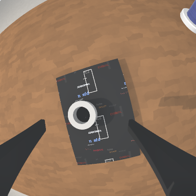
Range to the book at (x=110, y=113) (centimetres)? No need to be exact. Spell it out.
twenty-one centimetres
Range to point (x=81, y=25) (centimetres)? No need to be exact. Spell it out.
twenty-three centimetres
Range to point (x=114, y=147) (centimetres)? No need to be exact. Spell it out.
twenty centimetres
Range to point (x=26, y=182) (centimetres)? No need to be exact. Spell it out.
twenty-four centimetres
